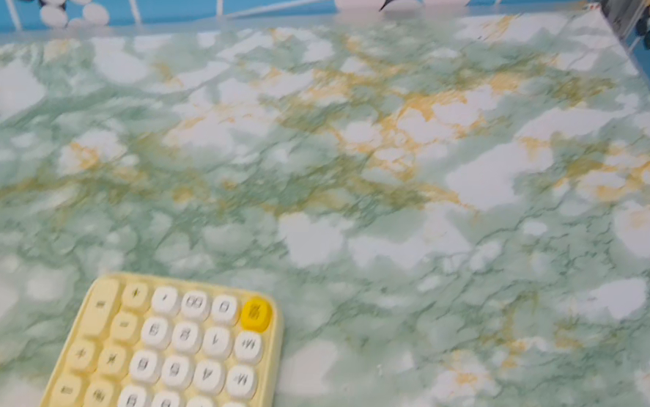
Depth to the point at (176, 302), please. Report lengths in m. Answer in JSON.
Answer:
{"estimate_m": 0.295}
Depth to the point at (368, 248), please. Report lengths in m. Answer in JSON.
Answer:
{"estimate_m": 0.346}
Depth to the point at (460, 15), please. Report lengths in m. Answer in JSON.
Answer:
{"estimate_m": 0.532}
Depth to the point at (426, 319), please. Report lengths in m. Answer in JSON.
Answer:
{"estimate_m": 0.321}
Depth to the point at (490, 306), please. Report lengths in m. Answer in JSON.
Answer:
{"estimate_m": 0.327}
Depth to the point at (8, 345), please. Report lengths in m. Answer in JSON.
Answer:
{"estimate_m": 0.301}
